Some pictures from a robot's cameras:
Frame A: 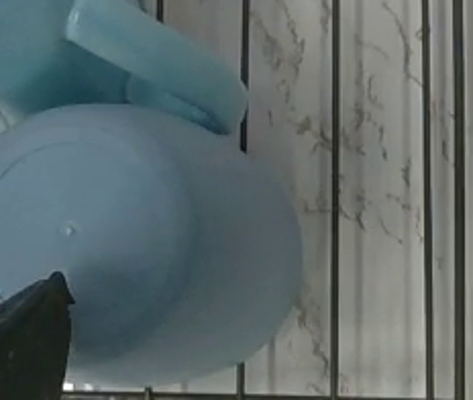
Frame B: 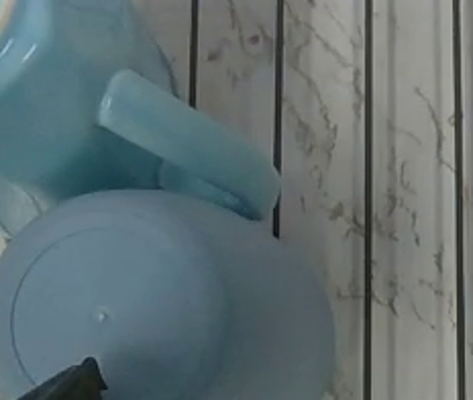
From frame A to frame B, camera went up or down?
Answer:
up
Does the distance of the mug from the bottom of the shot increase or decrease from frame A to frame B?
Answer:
decrease
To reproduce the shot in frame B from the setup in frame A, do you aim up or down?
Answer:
up
